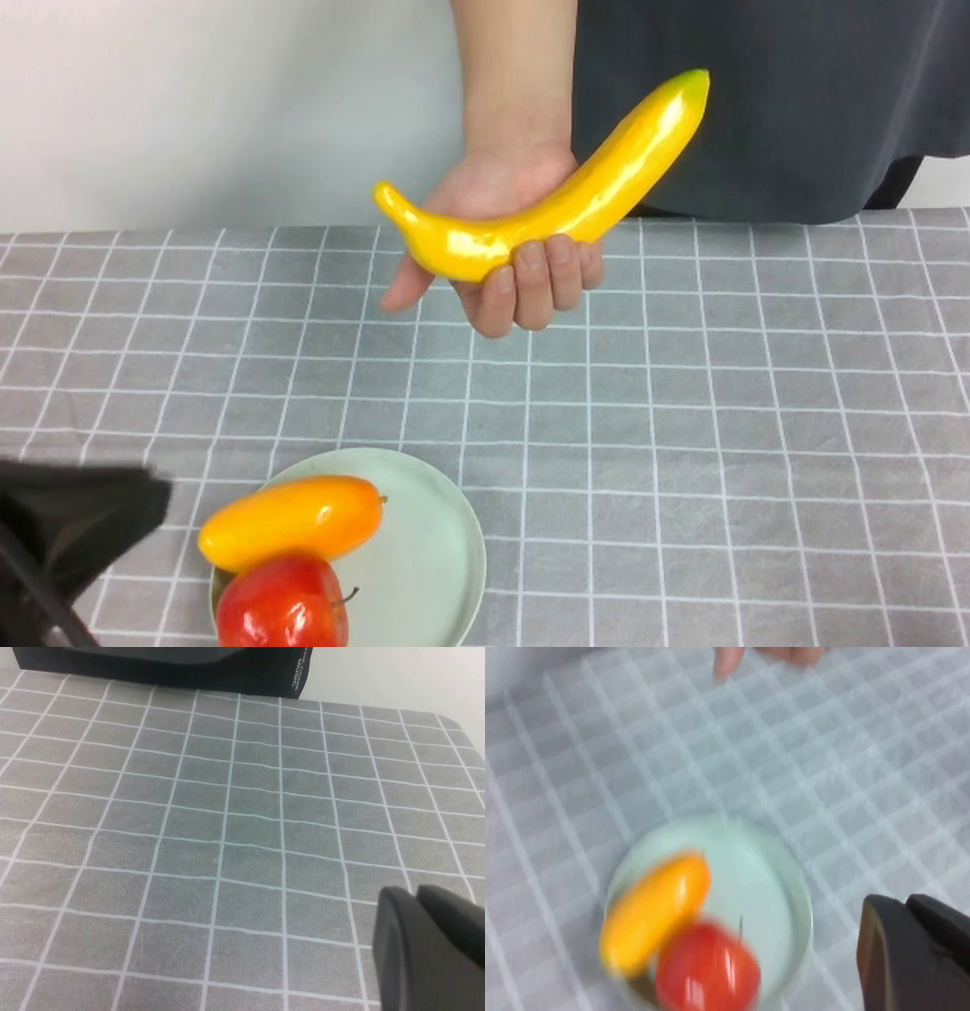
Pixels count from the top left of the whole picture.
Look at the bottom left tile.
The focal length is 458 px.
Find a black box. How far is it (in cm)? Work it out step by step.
Location: (166, 666)
Edge pixels: (64, 673), (308, 673)
Apparent size = 308 - 64 = 244 px
Physical size: about 35.8 cm
Depth = focal length * physical size / apparent size = 458 * 35.8 / 244 = 67.2 cm
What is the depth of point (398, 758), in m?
0.618
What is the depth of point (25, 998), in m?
0.312
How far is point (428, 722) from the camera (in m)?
0.711
